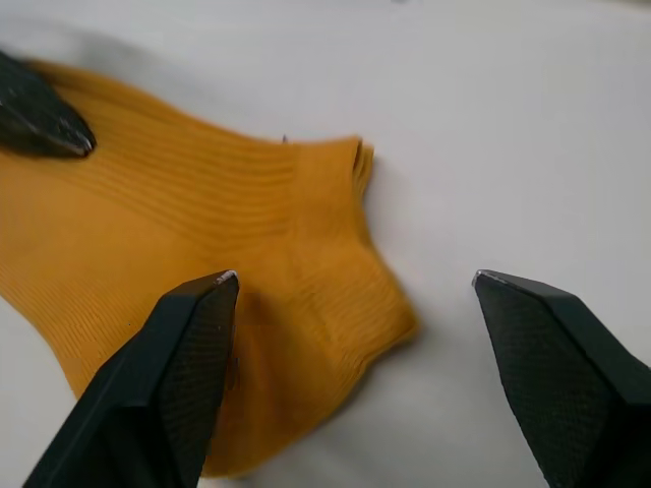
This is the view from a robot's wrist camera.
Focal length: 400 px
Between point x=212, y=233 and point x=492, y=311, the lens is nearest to point x=492, y=311.
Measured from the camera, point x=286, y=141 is 132 mm away.
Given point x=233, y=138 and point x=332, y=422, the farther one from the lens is point x=233, y=138.
